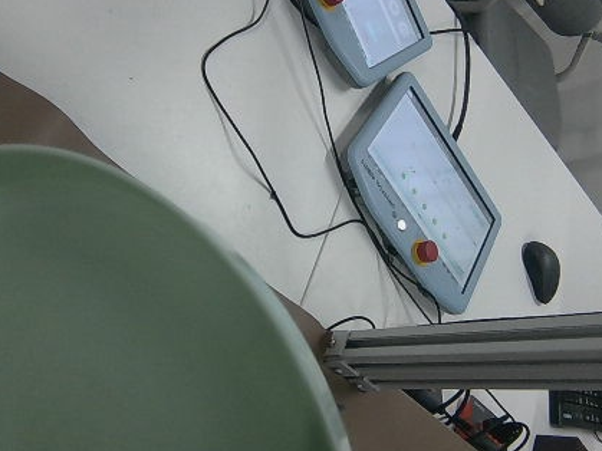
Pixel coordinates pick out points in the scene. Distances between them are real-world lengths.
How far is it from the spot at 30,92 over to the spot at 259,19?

38.6 cm.

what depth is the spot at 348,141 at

86.6 cm.

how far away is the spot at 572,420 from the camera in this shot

113.6 cm.

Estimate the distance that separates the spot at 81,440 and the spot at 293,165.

59.1 cm.

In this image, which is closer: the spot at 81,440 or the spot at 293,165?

The spot at 81,440.

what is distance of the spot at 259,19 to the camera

78.7 cm.

